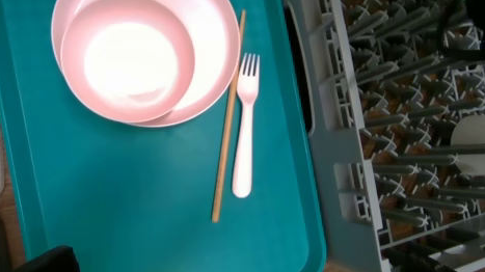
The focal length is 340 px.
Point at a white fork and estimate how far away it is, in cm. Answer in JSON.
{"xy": [249, 78], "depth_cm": 38.1}
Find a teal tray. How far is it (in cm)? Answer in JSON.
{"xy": [115, 180], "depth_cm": 34.7}
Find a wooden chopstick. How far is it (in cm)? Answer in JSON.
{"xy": [242, 23], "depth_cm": 38.7}
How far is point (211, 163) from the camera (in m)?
0.37
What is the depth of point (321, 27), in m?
0.33
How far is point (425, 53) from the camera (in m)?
0.44
